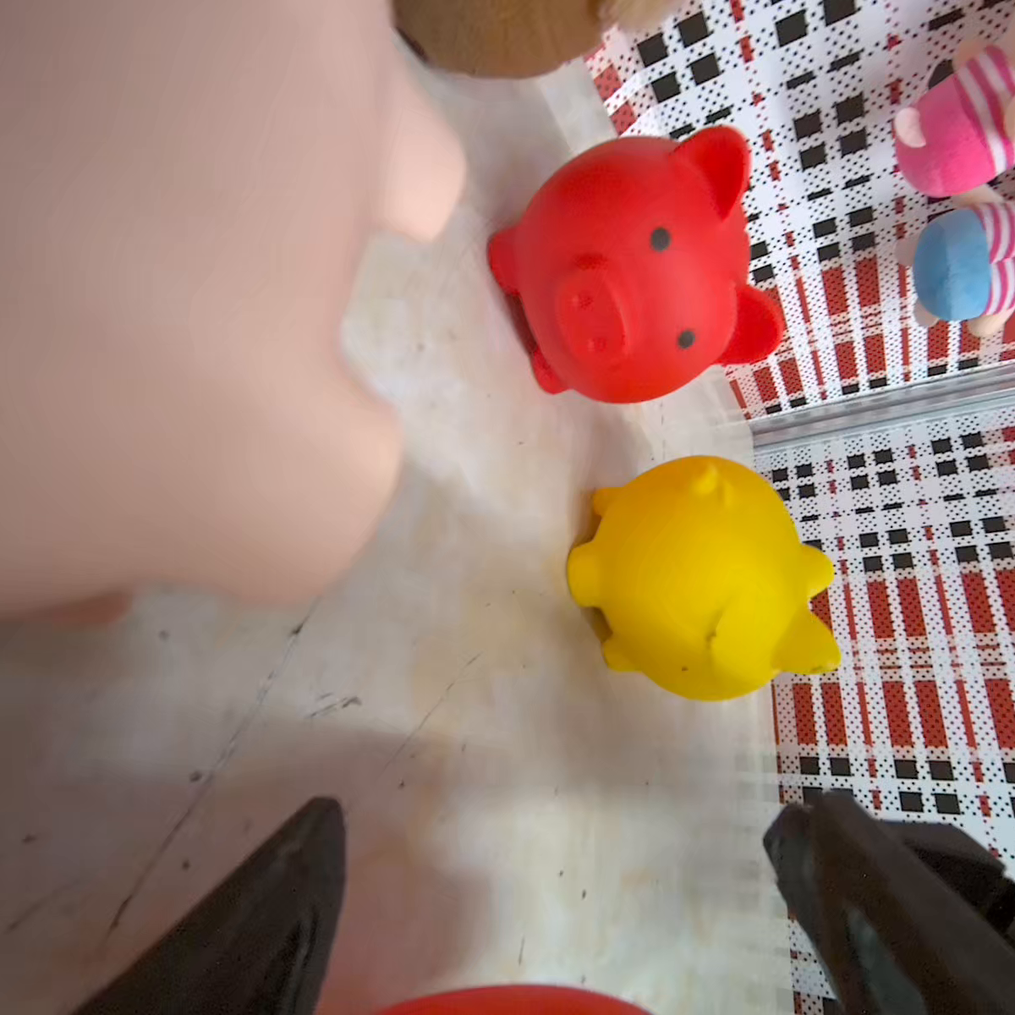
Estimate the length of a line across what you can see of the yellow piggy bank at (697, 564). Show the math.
Real size ≈ 10.8 cm
Opposite edges: (669, 463), (734, 697)
Size in the image = √((734 - 669)² + (697 - 463)²) = 243 px
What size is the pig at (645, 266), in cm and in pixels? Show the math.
Real size ≈ 9.8 cm
Opposite edges: (512, 294), (748, 246)
Size in the image = √((748 - 512)² + (294 - 246)²) = 241 px
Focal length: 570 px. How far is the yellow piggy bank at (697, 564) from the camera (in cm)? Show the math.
Depth = focal length × real size / size in the image = 570 × 10.8 / 243 = 25.3 cm
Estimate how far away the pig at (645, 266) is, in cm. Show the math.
Depth = focal length × real size / size in the image = 570 × 9.8 / 241 = 23.2 cm
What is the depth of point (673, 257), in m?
0.21
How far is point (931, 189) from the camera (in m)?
0.42
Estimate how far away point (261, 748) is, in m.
0.13
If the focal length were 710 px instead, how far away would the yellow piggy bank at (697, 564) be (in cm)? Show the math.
Depth = focal length × real size / size in the image = 710 × 10.8 / 243 = 31.6 cm
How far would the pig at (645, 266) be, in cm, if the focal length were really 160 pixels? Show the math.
Depth = focal length × real size / size in the image = 160 × 9.8 / 241 = 6.5 cm
